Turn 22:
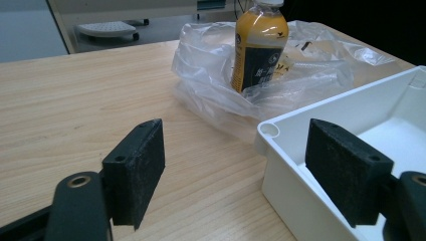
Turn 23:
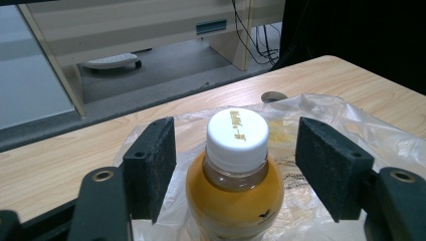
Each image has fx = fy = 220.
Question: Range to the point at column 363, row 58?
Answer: About 1.246 m.

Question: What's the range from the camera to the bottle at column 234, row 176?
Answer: That's 0.104 m.

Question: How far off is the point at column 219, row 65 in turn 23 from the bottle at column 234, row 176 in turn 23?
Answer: ~1.723 m

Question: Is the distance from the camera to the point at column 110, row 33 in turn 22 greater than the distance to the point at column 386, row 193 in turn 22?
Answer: yes

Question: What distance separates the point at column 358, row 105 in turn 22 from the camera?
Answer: The depth is 0.258 m.

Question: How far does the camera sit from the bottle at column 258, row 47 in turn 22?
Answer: 0.225 m from the camera.

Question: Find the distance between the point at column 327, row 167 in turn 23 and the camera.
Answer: 0.081 m or so.

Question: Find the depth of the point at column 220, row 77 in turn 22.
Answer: Close to 0.245 m.

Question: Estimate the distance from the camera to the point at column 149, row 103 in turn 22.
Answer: That's 0.318 m.

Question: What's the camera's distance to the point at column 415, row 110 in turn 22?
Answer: That's 0.313 m.

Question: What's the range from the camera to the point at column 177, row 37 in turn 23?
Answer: About 1.319 m from the camera.

